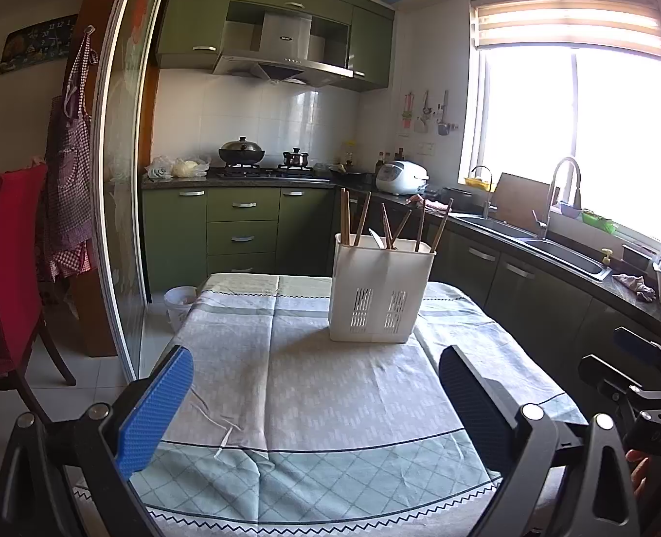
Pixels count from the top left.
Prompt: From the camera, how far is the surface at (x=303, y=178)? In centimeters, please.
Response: 189.0

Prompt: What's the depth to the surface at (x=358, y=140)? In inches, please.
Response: 95.1

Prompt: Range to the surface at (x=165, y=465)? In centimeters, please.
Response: 20.5

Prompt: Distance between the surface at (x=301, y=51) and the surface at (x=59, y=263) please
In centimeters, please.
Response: 195.7

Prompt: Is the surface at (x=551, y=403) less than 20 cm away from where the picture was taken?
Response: No.

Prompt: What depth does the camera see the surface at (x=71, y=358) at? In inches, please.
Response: 41.1

